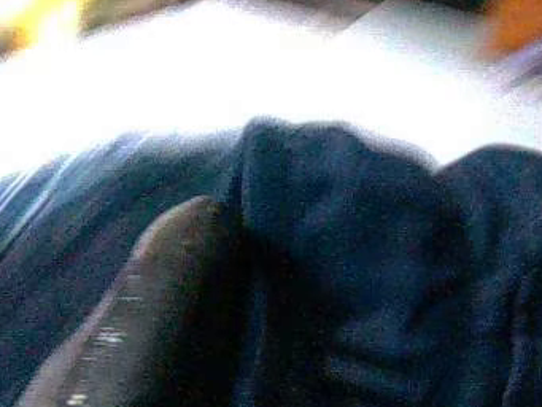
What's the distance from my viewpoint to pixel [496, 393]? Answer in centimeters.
roughly 9.0cm
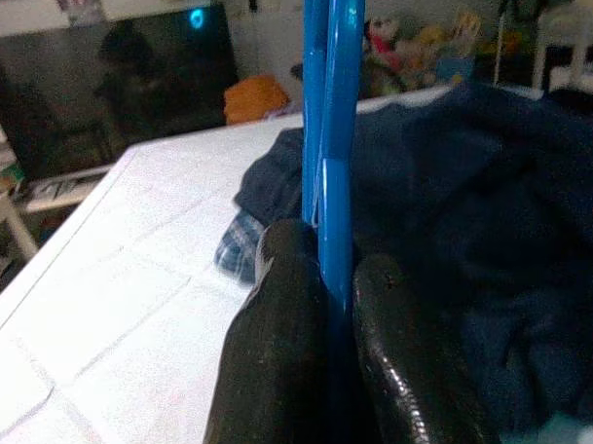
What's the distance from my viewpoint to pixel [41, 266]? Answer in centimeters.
roughly 38.7cm
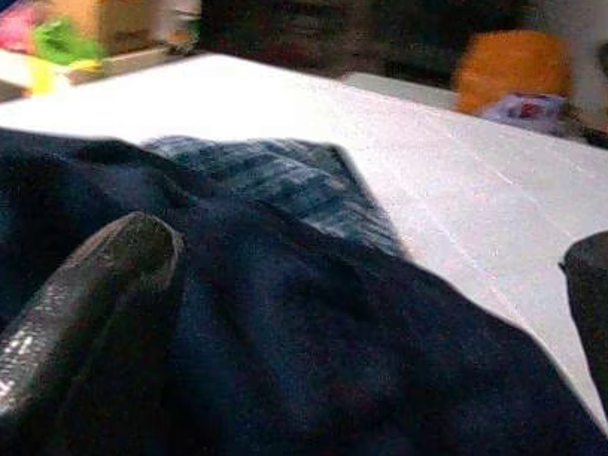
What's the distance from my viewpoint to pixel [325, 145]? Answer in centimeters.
roughly 42.2cm
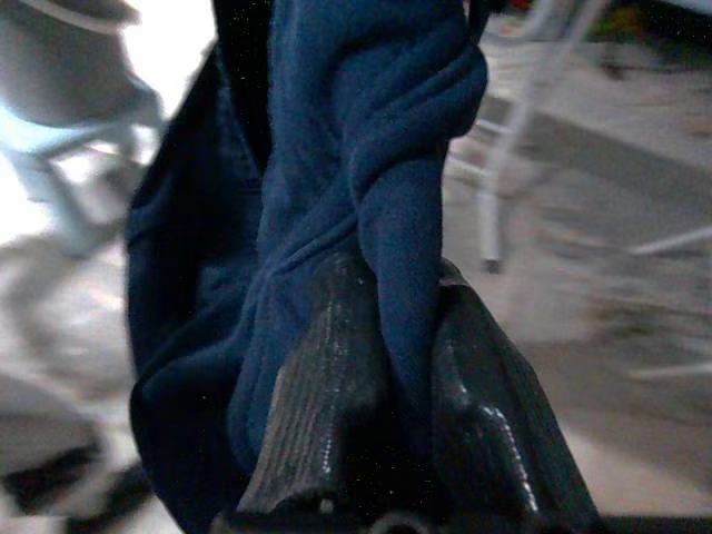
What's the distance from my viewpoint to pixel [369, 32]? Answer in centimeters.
roughly 7.4cm
